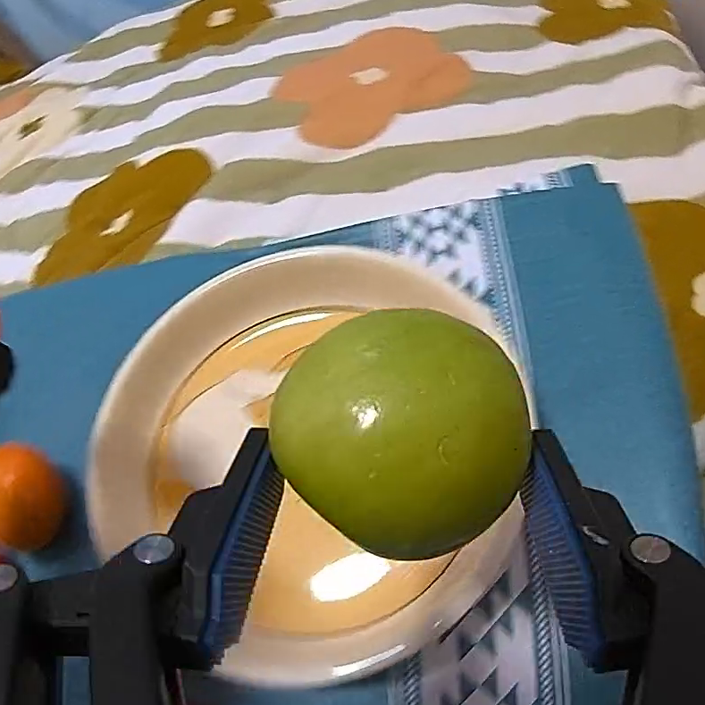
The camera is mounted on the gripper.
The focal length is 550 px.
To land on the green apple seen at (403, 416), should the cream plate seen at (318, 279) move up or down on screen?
Down.
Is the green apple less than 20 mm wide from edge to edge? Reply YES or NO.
NO.
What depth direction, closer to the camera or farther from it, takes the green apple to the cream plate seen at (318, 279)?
Farther.
